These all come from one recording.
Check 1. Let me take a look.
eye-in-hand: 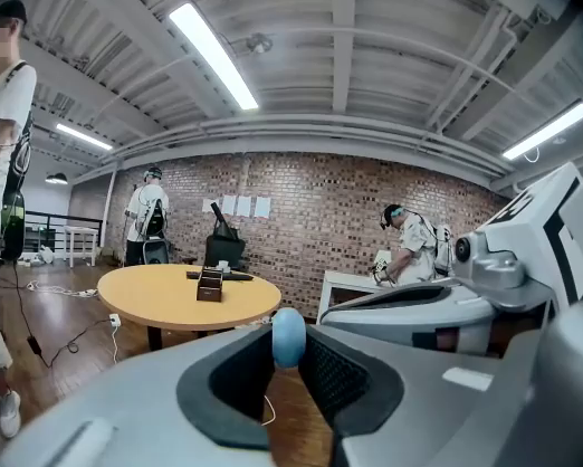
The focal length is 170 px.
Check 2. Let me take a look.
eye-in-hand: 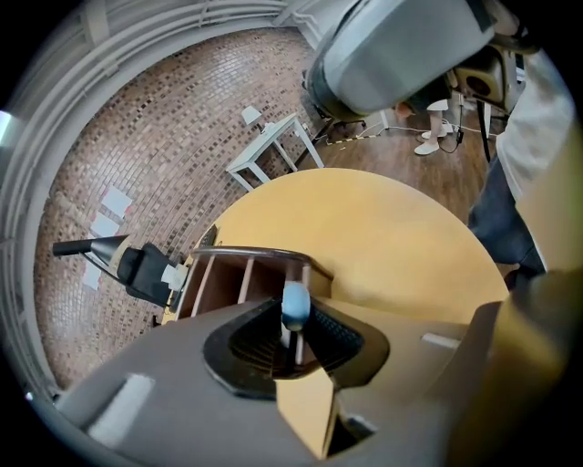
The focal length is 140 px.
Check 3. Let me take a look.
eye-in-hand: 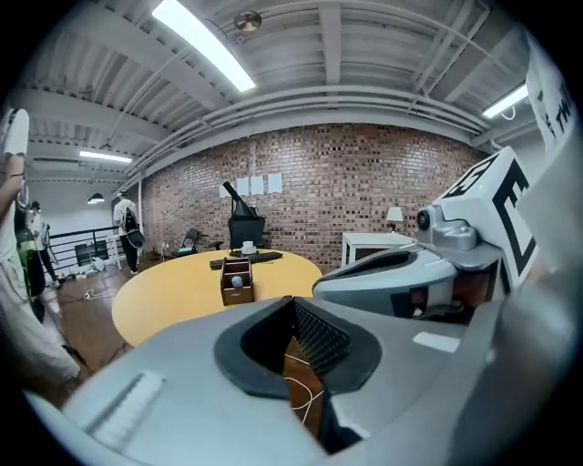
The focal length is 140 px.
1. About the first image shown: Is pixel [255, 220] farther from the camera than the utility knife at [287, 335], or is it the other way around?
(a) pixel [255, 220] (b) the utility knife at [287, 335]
a
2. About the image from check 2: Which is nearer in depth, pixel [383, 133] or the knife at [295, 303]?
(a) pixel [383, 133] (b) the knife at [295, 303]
b
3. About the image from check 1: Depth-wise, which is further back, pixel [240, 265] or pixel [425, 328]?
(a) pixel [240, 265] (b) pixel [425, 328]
a
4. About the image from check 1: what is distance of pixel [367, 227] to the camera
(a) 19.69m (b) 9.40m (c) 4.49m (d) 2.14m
d
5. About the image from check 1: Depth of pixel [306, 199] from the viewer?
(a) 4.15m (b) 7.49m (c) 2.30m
c
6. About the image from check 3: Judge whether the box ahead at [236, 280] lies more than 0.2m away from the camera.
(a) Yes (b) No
a
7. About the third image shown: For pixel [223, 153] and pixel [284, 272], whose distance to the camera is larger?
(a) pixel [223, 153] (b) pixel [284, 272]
a
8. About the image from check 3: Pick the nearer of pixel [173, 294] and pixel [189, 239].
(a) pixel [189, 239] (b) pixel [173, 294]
b
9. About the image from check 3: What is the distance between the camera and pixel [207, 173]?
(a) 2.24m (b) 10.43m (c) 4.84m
a
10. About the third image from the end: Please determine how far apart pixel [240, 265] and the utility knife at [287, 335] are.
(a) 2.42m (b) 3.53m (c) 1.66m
a
